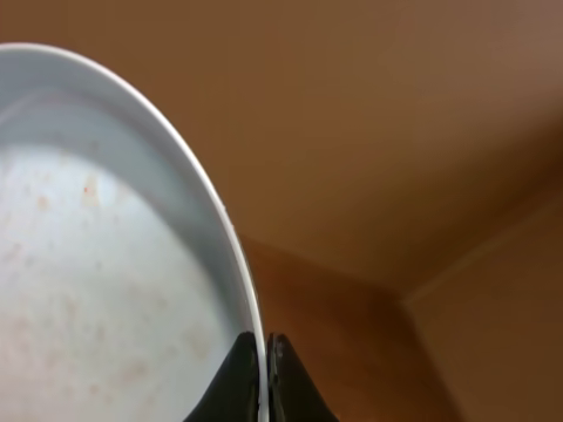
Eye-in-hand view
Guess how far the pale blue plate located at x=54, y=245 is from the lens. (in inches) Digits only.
5.2
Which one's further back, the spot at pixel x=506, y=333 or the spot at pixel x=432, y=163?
spot at pixel x=506, y=333
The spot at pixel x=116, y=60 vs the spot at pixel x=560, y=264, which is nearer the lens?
spot at pixel x=116, y=60
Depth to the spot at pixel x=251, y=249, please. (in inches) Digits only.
26.3
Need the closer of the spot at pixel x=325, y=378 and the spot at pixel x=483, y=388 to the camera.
spot at pixel x=325, y=378
